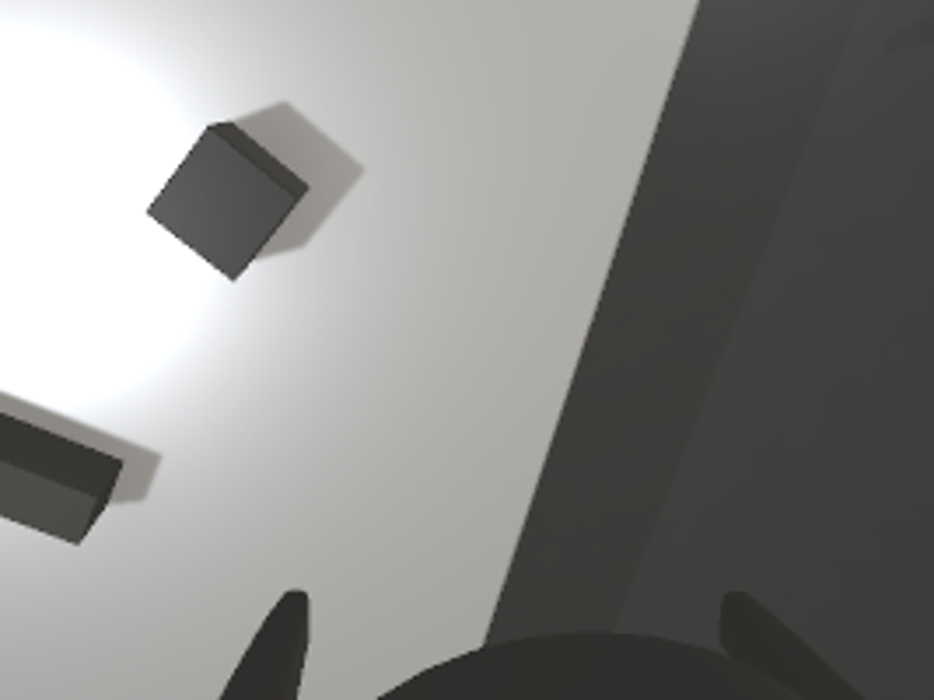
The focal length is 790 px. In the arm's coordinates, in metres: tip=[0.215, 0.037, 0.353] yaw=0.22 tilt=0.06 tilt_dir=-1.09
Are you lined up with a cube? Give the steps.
Cube: pixel (225, 197)
Going straight down, the gripper lands at: (444, 304)
Gap right in the picture ≈ -0.098 m
Gap up in the picture ≈ 0.061 m
Picture right, in the arm's axes = (cos(yaw), sin(yaw)) = (cos(0.22), sin(0.22)) = (0.976, 0.218)
Picture up, in the arm's axes = (-sin(yaw), cos(yaw)) = (-0.218, 0.976)
Move = gap right × picture right + gap up × picture up = -0.098 × (0.976, 0.218) + 0.061 × (-0.218, 0.976) = (-0.109, 0.038) m
Target = tip + move = (0.215, 0.037) + (-0.109, 0.038) = (0.106, 0.075) m
Distance to move = √((-0.109)² + 0.038²) = 0.115 m
Lined up (within 0.02 m)? 0.115 ≥ 0.02, so no
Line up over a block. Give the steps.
Block: pixel (12, 470)
Going straight down, the gripper lands at: (444, 304)
Gap right in the picture ≈ -0.214 m
Gap up in the picture ≈ -0.072 m
Picture right, in the arm's axes = (cos(yaw), sin(yaw)) = (cos(0.22), sin(0.22)) = (0.976, 0.218)
Picture up, in the arm's axes = (-sin(yaw), cos(yaw)) = (-0.218, 0.976)
Move = gap right × picture right + gap up × picture up = -0.214 × (0.976, 0.218) + (-0.072) × (-0.218, 0.976) = (-0.193, -0.117) m
Target = tip + move = (0.215, 0.037) + (-0.193, -0.117) = (0.022, -0.080) m
Distance to move = √((-0.193)² + (-0.117)²) = 0.226 m
Lined up to begin with (within 0.02 m)? 0.226 ≥ 0.02, so no
